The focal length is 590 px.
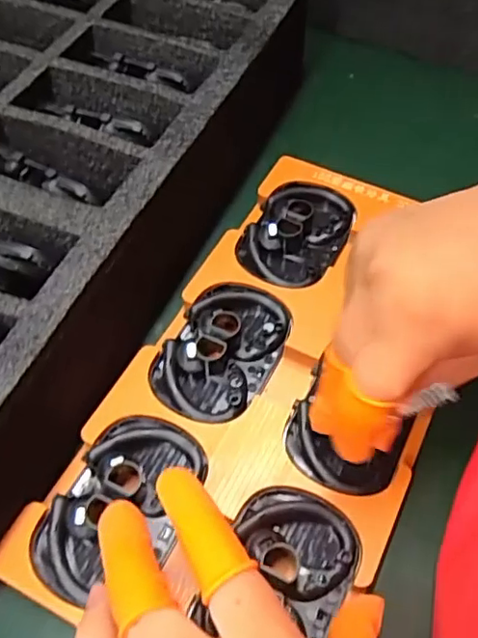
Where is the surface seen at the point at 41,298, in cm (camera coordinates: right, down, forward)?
(-8.7, -0.9, 26.2)

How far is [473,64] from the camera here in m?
0.47

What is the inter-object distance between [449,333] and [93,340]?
6.70 inches

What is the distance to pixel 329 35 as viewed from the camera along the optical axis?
518mm

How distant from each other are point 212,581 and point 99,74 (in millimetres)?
293

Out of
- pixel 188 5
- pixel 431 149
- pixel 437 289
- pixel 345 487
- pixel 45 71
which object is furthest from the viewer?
pixel 431 149

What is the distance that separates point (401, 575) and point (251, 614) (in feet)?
0.41

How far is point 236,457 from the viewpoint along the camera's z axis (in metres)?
0.29

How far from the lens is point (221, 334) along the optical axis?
321 millimetres

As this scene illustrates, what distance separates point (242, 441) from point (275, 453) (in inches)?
0.68

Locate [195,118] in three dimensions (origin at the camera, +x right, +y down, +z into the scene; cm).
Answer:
(-2.5, -11.3, 33.3)

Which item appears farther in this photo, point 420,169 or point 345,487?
point 420,169

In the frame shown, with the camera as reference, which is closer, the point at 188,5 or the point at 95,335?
the point at 95,335

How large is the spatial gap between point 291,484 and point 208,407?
2.44 inches

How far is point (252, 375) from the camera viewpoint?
1.074ft

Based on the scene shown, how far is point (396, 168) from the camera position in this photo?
0.49 meters

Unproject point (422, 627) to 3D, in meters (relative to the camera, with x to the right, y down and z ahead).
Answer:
(0.086, 0.144, 0.271)

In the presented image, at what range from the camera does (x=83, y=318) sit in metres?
0.27

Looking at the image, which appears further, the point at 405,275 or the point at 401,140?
the point at 401,140

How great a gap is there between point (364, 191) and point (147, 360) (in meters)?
0.19

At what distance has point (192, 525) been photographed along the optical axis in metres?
0.22

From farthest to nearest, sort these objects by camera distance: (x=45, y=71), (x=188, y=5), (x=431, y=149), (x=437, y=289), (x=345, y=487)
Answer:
(x=431, y=149) → (x=188, y=5) → (x=45, y=71) → (x=345, y=487) → (x=437, y=289)

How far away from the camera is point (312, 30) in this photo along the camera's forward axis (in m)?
0.52
